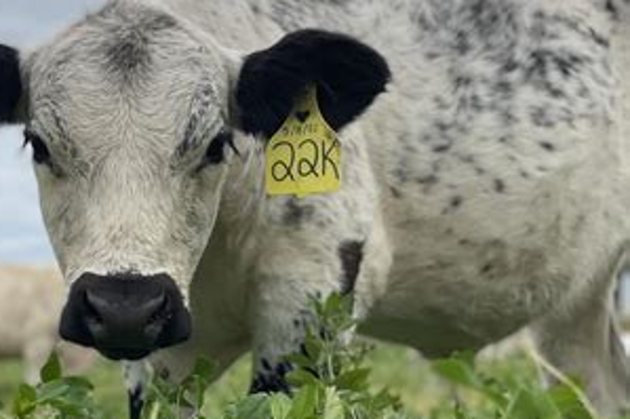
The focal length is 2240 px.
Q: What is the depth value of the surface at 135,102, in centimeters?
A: Its depth is about 181.1 cm.
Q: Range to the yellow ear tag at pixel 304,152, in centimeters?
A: I'd say 192.0 cm.
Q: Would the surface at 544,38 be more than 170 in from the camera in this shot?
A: No.
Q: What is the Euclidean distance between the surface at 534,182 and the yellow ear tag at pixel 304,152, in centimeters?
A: Best guess: 33.2 cm.
